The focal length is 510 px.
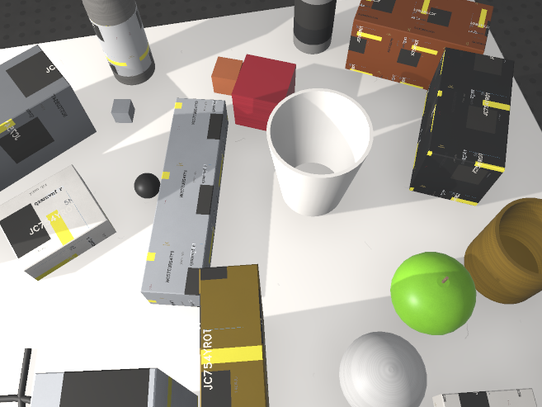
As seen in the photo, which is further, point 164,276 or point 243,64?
point 243,64

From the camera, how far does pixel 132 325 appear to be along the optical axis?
45.3 cm

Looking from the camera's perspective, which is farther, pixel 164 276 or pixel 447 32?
pixel 447 32

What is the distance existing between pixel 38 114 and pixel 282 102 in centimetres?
22.9

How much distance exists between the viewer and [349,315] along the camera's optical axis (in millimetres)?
455

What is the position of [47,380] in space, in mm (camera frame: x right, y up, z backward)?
(-120, -95, -277)

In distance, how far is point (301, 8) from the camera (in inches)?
20.92

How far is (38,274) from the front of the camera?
463 mm

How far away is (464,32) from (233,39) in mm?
254

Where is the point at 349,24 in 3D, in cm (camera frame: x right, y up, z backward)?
(9.3, 21.3, -60.4)

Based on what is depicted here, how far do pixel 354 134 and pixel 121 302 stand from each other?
0.257 metres

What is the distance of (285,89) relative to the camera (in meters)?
0.499

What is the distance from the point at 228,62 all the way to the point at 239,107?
0.211ft

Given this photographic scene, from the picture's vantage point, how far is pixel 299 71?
22.61 inches

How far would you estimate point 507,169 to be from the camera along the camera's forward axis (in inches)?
20.35

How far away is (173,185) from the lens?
467mm

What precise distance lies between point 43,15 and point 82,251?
1.388 meters

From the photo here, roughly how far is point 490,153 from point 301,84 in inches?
8.62

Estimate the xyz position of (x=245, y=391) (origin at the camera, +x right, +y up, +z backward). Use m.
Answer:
(-0.014, -0.103, -0.283)

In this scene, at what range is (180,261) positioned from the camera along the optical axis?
43.6 centimetres
